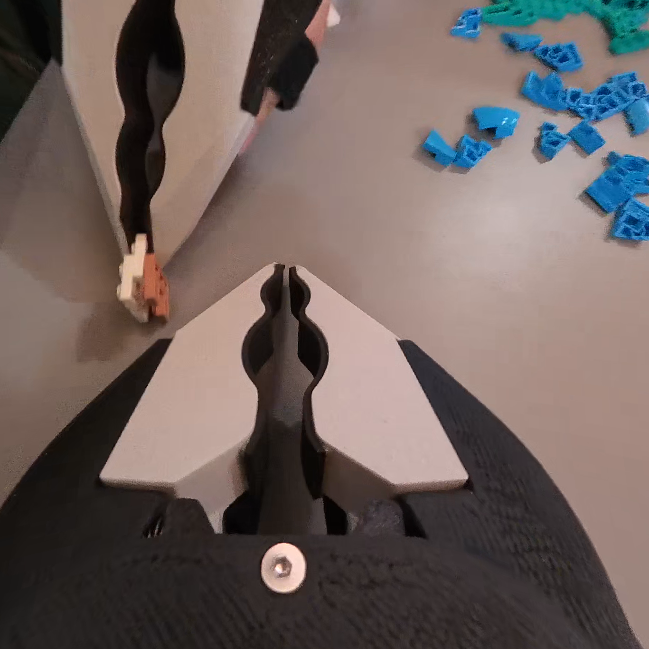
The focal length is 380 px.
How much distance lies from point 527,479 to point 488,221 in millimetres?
144

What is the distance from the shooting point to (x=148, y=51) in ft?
0.376

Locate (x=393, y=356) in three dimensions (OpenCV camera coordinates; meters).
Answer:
(0.016, 0.007, 0.094)

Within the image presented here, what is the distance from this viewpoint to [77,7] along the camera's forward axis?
100mm

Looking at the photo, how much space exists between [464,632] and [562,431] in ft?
0.455

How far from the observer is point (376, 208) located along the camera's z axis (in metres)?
0.175

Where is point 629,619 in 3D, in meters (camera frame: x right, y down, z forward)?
(0.103, 0.100, 0.150)

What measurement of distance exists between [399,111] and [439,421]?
17.1cm

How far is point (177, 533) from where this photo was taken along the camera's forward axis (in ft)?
0.187

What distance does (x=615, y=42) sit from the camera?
229 mm

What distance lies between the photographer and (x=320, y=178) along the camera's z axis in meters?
0.174

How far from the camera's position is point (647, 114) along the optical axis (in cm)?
21.4

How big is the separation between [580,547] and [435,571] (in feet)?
0.080

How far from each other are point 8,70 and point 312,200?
148 millimetres

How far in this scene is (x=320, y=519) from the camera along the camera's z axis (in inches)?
5.41

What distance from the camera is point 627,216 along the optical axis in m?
0.197

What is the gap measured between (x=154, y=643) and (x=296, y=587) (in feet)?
0.057

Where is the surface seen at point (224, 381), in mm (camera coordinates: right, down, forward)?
(-23, 12, 83)
